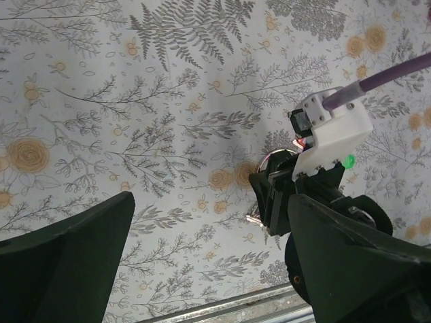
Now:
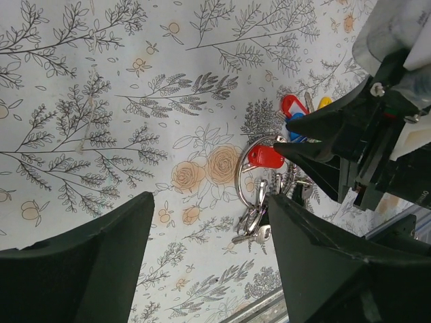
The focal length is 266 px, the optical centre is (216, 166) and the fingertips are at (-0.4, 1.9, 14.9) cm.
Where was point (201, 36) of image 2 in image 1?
[234, 88]
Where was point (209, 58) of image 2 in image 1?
[239, 101]
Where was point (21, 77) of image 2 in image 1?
[130, 114]
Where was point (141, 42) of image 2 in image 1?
[195, 93]
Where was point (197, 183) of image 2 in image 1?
[226, 185]
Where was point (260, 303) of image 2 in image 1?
[274, 291]
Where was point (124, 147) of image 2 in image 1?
[180, 156]
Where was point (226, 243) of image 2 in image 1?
[246, 233]
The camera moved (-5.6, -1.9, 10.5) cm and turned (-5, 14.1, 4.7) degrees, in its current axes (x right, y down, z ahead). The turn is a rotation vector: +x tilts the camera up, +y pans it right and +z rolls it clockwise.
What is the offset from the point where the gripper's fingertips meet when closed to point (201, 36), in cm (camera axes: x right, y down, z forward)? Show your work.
In image 1: (234, 88)
Lens distortion: small
Corrected for the turn = (234, 88) rotated by (5, -14.1, -4.7) degrees = (160, 62)
Parallax in x = 160 - 201 = -41 px
Pixels from centre = 160 - 216 = -56 px
Depth = (focal length × move right - pixels from centre × move ahead) / parallax = (266 × (-5.6) - (-56) × 10.5) / (-41) = (-1489.6 - (-588)) / (-41) = -901.6 / (-41) = 22.0 cm
Right of the camera ≈ -1.3 cm
Down from the camera ≈ -10.9 cm
From the fingertips = (right, down, depth) - fingertips = (-1.3, -10.9, 22.0) - (-0.4, 1.9, 14.9) = (-0.9, -12.8, 7.1) cm
Would closing now pinch that exact spot? no
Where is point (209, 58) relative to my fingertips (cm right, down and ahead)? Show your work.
In image 1: (239, 101)
Lens distortion: small
Corrected for the turn = (239, 101) rotated by (5, -14.1, -4.7) degrees = (166, 76)
Parallax in x = 166 - 209 = -43 px
Pixels from centre = 166 - 216 = -50 px
Depth = (focal length × move right - pixels from centre × move ahead) / parallax = (266 × (-5.6) - (-50) × 10.5) / (-43) = (-1489.6 - (-525)) / (-43) = -964.6 / (-43) = 22.4 cm
Right of the camera = (x - centre x) × depth / focal length = (209 - 216) × 22.4 / 266 = -0.6 cm
Down from the camera = (y - centre y) × depth / focal length = (58 - 166) × 22.4 / 266 = -9.1 cm
From the fingertips = (right, down, depth) - fingertips = (-0.6, -9.1, 22.4) - (-0.4, 1.9, 14.9) = (-0.2, -11.0, 7.5) cm
Would closing now pinch that exact spot? no
